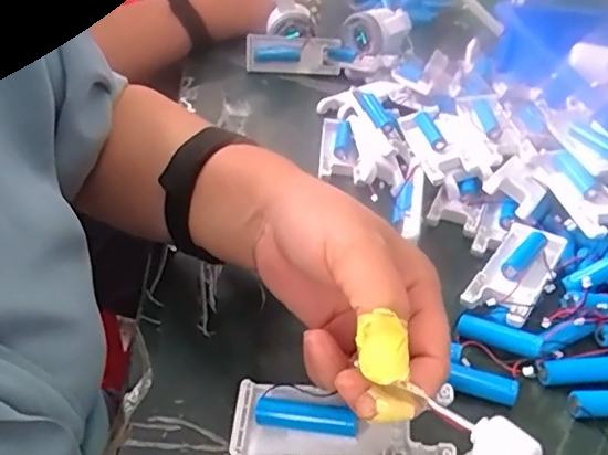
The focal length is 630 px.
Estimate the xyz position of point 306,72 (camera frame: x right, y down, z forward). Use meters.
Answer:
(0.003, -0.174, 0.706)

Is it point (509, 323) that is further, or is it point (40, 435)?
point (509, 323)

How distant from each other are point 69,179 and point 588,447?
0.324m

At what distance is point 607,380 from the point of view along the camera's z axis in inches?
14.56

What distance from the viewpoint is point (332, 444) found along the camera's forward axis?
308mm

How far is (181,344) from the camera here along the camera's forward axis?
37.2 centimetres

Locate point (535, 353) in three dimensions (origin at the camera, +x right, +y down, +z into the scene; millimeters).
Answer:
(135, 74, 368)

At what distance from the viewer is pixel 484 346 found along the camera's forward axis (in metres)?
0.378

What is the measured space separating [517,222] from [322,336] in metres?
0.237

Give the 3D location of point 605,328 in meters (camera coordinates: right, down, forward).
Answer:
(0.188, 0.063, 0.394)

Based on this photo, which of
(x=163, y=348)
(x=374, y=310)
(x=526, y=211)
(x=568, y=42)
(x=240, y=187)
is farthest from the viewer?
(x=568, y=42)

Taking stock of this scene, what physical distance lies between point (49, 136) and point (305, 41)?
0.427 meters

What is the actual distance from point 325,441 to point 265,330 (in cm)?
9.4

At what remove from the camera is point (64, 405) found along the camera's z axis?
11.08 inches

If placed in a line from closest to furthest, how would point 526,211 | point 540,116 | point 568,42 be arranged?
point 526,211
point 540,116
point 568,42

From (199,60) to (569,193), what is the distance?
1.386ft

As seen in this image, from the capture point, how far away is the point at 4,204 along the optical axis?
277mm

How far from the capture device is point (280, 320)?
39.3cm

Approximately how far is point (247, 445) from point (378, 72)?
492mm

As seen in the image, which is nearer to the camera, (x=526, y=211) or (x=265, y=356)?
(x=265, y=356)

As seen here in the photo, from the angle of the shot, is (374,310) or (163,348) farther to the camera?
(163,348)

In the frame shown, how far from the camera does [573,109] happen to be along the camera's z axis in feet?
1.824
